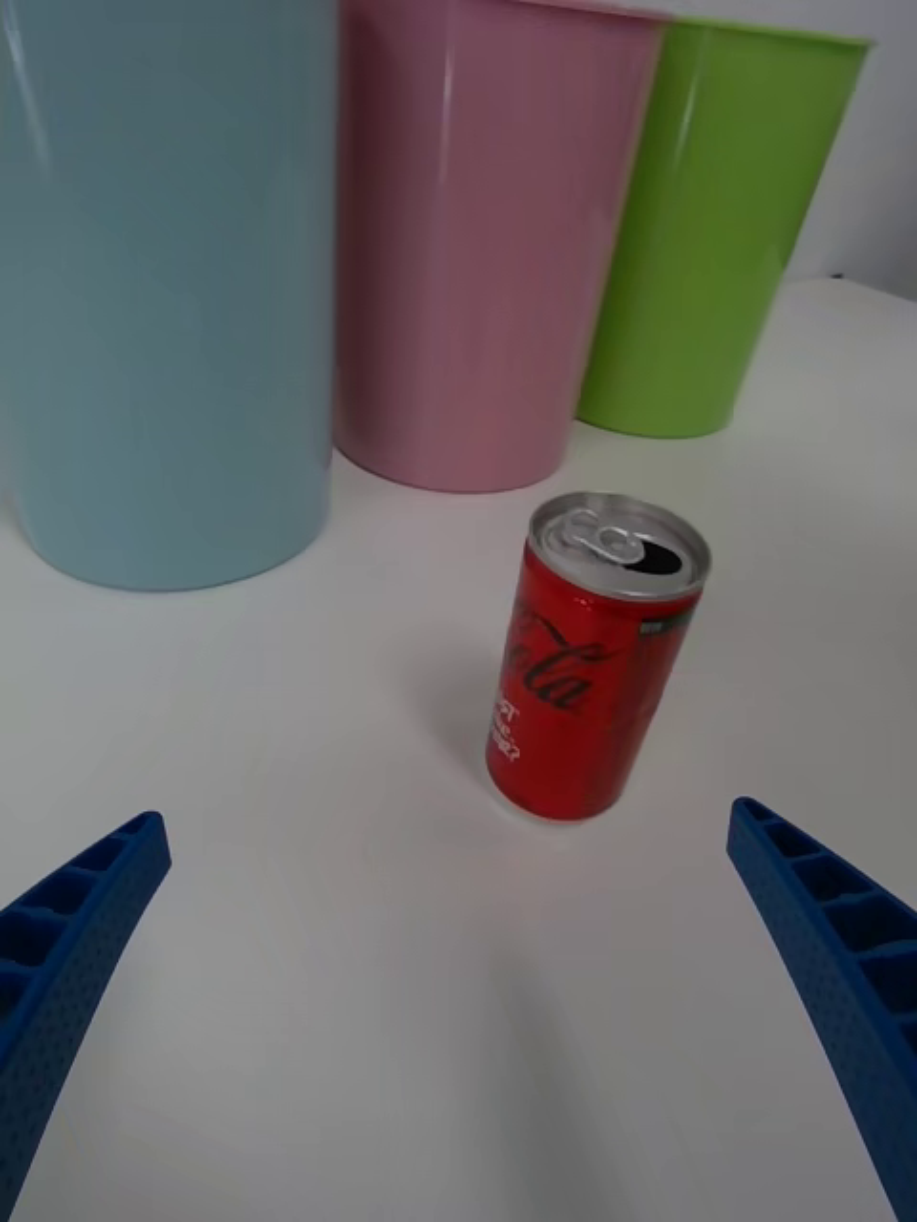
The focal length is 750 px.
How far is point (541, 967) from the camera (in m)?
0.219
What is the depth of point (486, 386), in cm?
39.4
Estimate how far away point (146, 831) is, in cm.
14.7
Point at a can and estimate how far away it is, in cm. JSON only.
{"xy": [593, 659], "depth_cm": 21.1}
